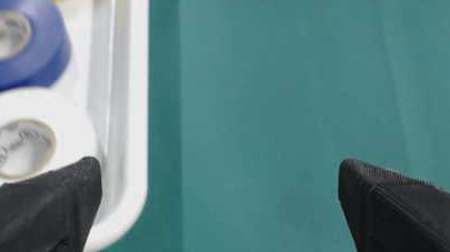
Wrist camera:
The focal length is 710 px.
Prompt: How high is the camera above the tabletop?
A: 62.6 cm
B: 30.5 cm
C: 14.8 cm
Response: B

